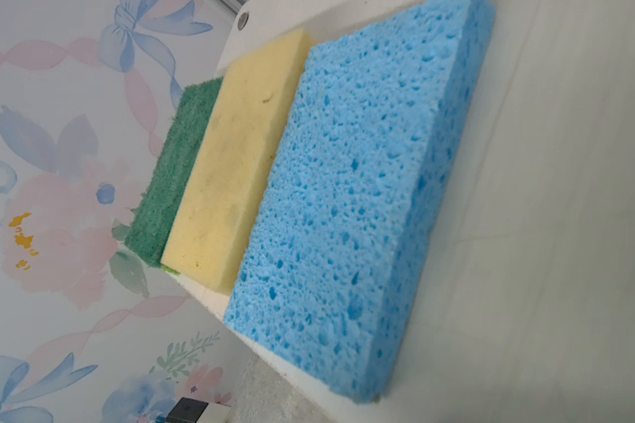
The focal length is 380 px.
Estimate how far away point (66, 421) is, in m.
0.598
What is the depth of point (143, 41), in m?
0.583
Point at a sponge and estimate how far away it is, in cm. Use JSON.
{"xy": [322, 298], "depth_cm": 12.0}
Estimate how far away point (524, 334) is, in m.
0.087
